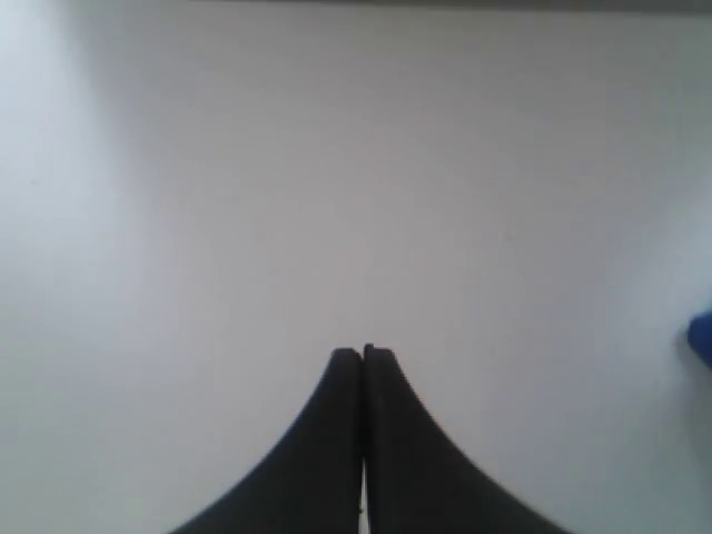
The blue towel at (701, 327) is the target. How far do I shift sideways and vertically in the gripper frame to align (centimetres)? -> In gripper coordinates, pointing the fingers straight at the blue towel at (701, 327) calls for a shift of 20.8 centimetres to the right and 9.4 centimetres down.
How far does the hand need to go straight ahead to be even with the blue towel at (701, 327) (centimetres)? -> 19.4 centimetres from the fingertips.
